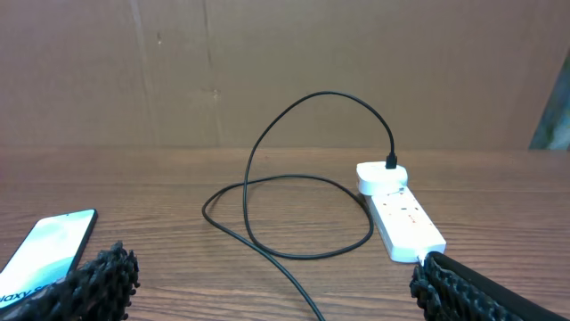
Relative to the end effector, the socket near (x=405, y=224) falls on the right.
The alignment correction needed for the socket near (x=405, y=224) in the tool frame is 6.0 inches right and 5.9 inches down.
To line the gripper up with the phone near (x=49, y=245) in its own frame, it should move 11.6 inches left and 6.9 inches down.
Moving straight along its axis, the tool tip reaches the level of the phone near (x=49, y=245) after 8.2 inches.
